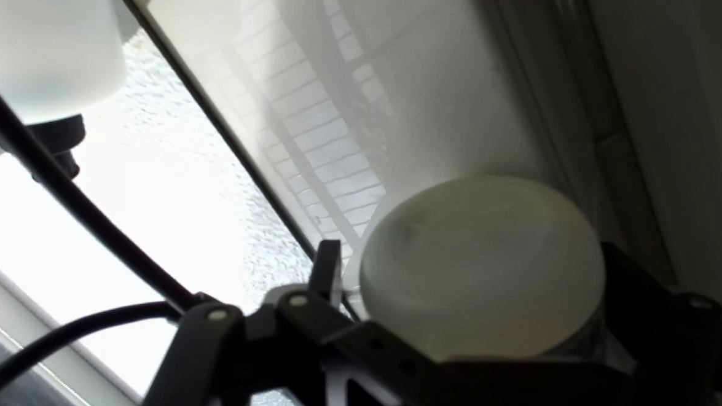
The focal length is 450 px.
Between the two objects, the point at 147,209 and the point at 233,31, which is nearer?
the point at 233,31

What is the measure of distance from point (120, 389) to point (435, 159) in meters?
0.391

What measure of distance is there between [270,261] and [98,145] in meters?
0.095

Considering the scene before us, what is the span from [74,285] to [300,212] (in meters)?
0.215

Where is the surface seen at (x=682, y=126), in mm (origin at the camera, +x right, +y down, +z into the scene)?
(146, -35, 201)

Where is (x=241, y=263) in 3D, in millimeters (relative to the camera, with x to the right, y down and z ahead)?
(-58, 30, 223)

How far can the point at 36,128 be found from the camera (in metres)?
0.149

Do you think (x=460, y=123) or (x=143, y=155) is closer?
(x=460, y=123)

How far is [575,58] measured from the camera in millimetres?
193

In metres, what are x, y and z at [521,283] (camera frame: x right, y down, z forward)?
(0.040, 0.020, 0.112)

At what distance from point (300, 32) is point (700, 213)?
21.2cm

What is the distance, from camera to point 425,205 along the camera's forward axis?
0.452ft

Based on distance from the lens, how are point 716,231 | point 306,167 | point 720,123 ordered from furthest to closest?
point 716,231 → point 720,123 → point 306,167

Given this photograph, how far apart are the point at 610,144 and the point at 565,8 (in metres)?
0.067

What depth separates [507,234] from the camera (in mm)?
122

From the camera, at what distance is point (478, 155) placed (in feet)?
0.474

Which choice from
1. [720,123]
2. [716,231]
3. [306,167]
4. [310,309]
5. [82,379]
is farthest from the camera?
[82,379]

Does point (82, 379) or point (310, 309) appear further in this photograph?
point (82, 379)

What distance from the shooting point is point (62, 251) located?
0.289m

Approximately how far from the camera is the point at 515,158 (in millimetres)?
141

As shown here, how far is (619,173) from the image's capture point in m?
0.216

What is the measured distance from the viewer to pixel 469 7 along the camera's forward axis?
12.2 centimetres
